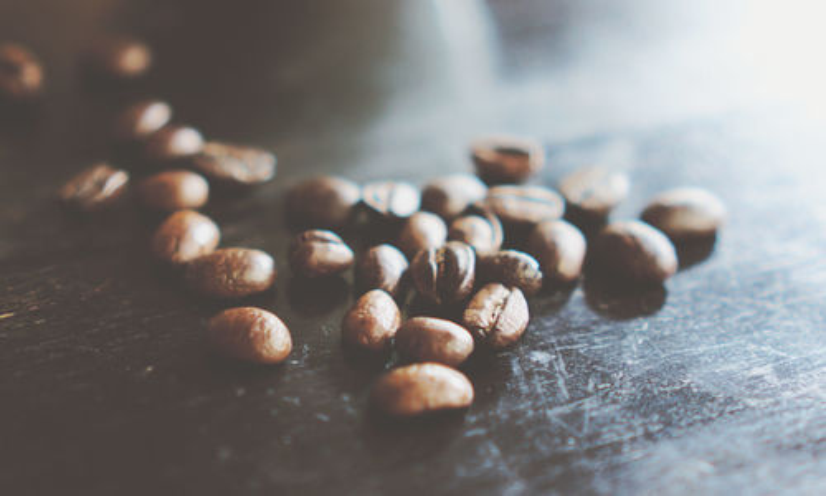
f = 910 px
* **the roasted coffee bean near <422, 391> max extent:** 1.1 centimeters.
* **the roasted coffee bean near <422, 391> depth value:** 9.8 centimeters.
